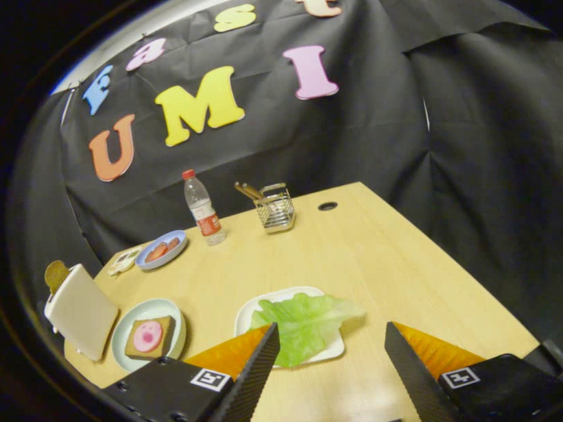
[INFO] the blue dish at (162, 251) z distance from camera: 0.620 metres
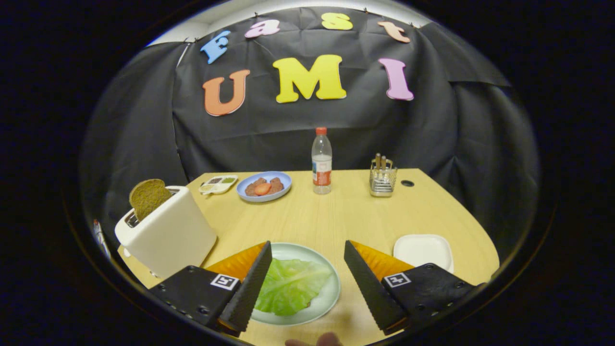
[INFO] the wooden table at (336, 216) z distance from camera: 0.398 metres
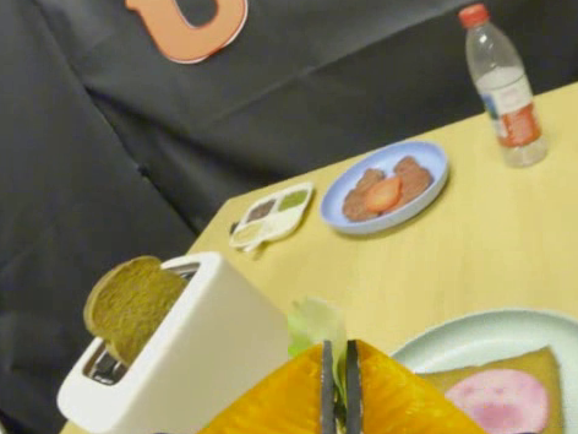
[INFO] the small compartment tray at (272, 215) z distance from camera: 0.700 metres
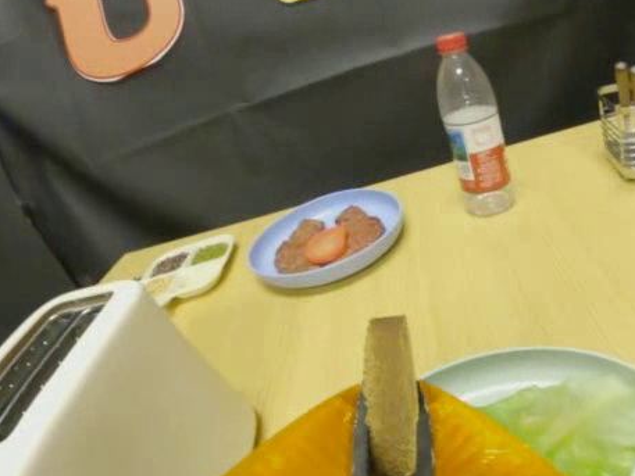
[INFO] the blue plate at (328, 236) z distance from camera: 0.547 metres
